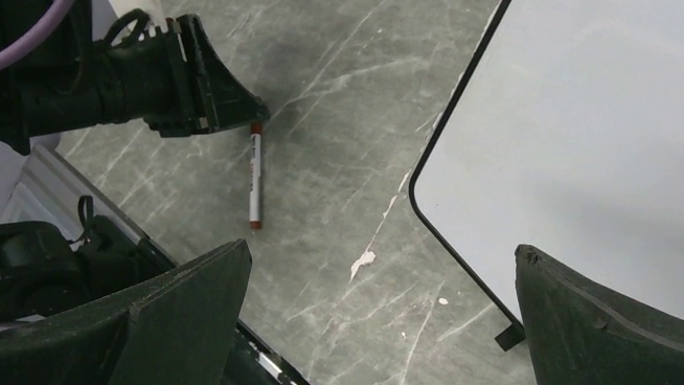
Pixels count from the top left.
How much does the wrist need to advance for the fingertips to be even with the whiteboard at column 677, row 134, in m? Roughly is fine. Approximately 0.09 m
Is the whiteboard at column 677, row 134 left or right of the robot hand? Right
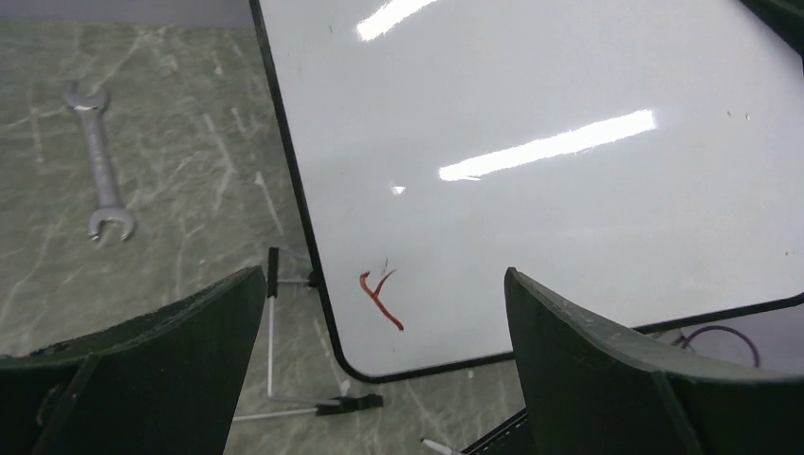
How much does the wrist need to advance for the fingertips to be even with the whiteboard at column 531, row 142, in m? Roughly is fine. Approximately 0.11 m
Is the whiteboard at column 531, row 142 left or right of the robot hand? Right
